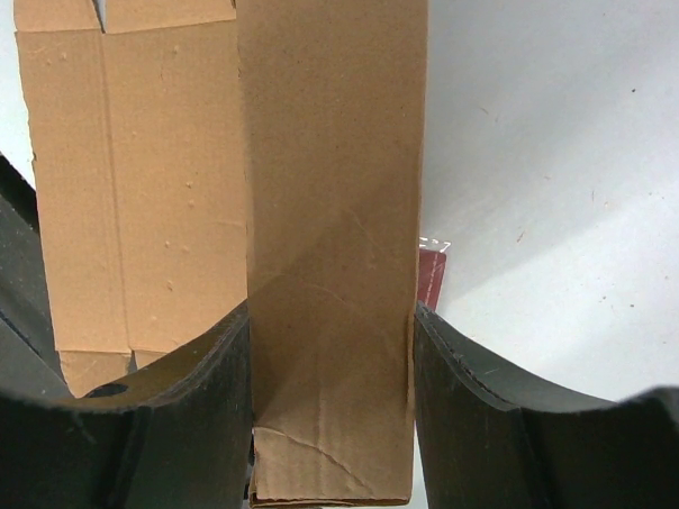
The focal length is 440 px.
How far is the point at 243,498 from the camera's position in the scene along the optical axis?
10.7 cm

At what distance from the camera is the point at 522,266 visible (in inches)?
9.72

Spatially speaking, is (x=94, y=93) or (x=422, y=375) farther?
(x=94, y=93)

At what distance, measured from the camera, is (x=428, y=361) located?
10.5 cm

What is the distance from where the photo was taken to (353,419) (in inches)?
5.38

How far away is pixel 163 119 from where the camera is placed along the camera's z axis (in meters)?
0.224

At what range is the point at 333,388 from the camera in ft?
0.444

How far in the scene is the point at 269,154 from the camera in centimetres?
12.5

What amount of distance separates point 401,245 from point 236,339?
54 mm

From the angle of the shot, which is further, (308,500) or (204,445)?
(308,500)

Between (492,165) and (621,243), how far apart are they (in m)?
0.084

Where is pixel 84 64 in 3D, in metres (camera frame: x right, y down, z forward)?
(-0.130, -0.097, 0.224)

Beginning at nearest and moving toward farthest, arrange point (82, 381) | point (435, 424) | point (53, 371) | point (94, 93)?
1. point (435, 424)
2. point (94, 93)
3. point (82, 381)
4. point (53, 371)

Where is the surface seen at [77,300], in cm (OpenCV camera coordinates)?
(-14.8, 2.6, 24.9)

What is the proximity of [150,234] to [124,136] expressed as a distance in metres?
0.052

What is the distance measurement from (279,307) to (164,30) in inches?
6.50

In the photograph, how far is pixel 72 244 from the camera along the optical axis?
243 millimetres

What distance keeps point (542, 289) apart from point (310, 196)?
17.8 cm

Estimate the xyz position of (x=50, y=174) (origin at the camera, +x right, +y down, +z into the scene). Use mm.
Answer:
(-156, -43, 237)

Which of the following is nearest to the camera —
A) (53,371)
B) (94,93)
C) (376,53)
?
(376,53)

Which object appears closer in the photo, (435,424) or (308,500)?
(435,424)

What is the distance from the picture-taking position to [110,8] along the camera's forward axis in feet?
0.709

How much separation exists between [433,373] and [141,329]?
199 millimetres
